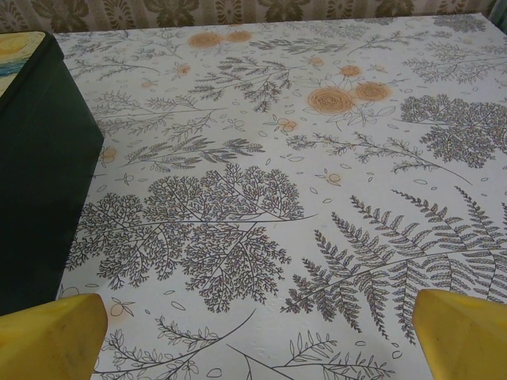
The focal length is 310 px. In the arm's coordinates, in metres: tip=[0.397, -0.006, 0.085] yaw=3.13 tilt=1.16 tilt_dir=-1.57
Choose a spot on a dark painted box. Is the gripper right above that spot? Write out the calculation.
Dark painted box: at (51, 138)
Going straight down, the gripper lands at: (265, 363)
Gap right in the picture ~ -0.121 m
Gap up in the picture ~ 0.111 m
Picture right, in the arm's axes = (cos(yaw), sin(yaw)) = (cos(3.13), sin(3.13)) = (-1.000, 0.012)
Picture up, in the arm's axes = (-sin(yaw), cos(yaw)) = (-0.012, -1.000)
Move = gap right * picture right + gap up * picture up = -0.121 * (-1.000, 0.012) + 0.111 * (-0.012, -1.000) = (0.120, -0.112) m
Target = tip + move = (0.397, -0.006) + (0.120, -0.112) = (0.517, -0.118) m
Length of the move = sqrt(0.120**2 + (-0.112)**2) = 0.164 m
Lined up (within 0.02 m)? 0.164 >= 0.02, so no
